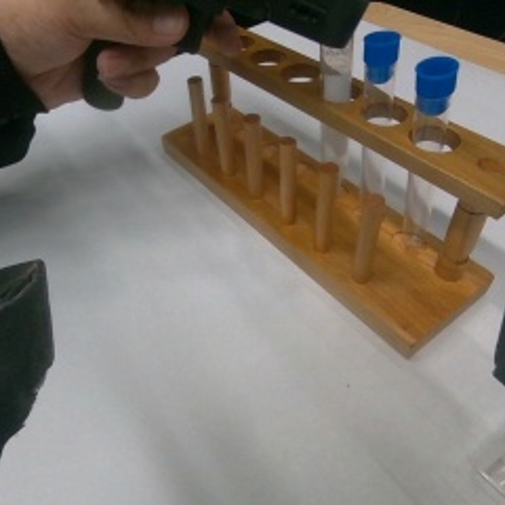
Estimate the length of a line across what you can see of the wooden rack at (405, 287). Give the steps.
True span ≈ 19.3 cm
Edge pixels: (191, 119), (468, 257)
Span in the image = √((468 - 191)² + (257 - 119)²) = 309 px
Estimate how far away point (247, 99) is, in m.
0.41
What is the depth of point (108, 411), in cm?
22.6
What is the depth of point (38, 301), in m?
0.08
